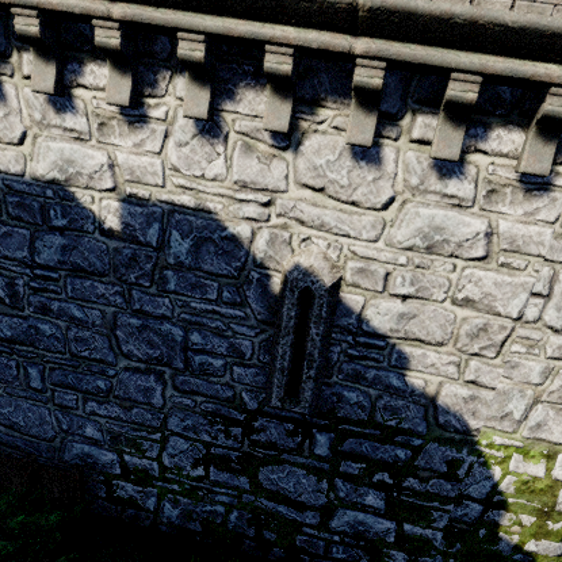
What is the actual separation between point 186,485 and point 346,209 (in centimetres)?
552

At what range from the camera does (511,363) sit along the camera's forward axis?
558cm

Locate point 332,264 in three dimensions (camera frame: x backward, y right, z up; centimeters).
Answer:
(-581, 71, 19)

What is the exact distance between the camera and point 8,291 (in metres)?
7.21

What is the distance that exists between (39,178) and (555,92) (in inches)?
256

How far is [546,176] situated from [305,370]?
3859mm

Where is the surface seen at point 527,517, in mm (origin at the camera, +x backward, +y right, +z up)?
(-6098, 3849, -3696)

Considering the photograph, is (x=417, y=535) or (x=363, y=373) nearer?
(x=363, y=373)

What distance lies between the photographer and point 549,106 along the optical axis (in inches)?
177

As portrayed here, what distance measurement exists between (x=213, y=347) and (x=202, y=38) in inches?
154

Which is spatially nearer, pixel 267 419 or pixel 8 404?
pixel 267 419

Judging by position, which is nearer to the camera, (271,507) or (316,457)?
(316,457)

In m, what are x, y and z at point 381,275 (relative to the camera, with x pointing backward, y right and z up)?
(-5.71, 1.35, 0.05)

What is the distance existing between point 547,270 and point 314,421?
3.88 metres

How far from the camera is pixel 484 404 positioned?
5812 mm

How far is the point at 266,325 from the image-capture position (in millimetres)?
6304

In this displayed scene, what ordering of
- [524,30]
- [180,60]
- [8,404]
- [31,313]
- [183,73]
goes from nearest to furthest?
[524,30] < [180,60] < [183,73] < [31,313] < [8,404]

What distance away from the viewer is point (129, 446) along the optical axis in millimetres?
7534

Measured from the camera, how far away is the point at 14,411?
7.91 m

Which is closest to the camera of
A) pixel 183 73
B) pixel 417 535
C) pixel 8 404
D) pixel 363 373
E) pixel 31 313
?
pixel 183 73

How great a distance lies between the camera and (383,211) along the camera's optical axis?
5.50 meters

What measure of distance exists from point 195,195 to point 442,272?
3.41m

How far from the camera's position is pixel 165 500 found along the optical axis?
25.3ft
